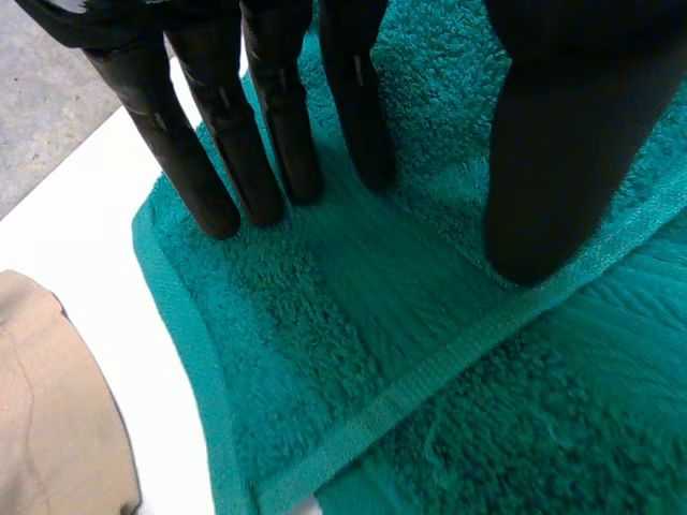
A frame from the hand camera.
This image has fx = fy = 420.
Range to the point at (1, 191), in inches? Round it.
Depth: 19 inches.

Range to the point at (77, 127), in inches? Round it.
Depth: 20 inches.

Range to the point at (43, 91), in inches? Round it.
Depth: 19 inches.

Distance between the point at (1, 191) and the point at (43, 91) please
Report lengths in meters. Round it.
0.12 meters or so.

